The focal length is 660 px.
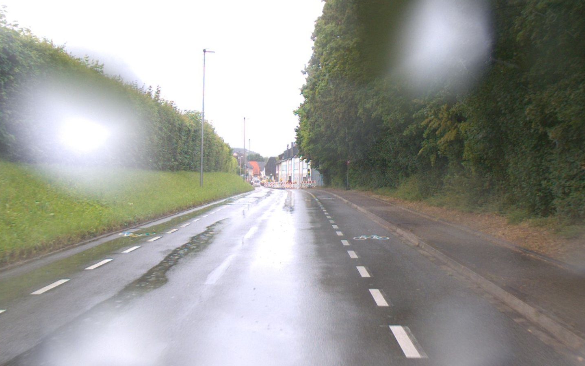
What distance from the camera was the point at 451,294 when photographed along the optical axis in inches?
317

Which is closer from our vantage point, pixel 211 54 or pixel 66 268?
pixel 66 268

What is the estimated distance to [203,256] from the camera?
11342mm

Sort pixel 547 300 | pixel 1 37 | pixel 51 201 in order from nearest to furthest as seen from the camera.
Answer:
pixel 547 300 → pixel 51 201 → pixel 1 37

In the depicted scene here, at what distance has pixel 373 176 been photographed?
38910mm

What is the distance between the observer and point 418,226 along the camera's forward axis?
16.5 m

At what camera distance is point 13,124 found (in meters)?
17.8

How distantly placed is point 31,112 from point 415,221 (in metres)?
11.2

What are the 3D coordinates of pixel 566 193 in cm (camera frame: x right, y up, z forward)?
(524, -19, 1238)

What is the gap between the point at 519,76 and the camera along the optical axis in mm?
14555

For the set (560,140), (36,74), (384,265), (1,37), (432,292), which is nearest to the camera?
(432,292)

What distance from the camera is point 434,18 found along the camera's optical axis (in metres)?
13.5

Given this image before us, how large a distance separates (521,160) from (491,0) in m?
4.55

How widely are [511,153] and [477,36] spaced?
12.6 feet

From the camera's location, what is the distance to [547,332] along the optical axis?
20.3ft

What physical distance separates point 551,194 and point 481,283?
594 centimetres

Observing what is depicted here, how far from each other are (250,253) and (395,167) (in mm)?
23150

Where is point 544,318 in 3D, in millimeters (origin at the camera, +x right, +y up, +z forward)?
(2525, -1286, 6500)

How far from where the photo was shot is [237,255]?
11.4 m

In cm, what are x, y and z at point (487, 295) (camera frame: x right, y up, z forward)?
(238, -130, 796)

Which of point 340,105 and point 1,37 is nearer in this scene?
point 1,37

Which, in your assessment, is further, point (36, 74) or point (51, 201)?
point (36, 74)

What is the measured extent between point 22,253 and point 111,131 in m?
16.4
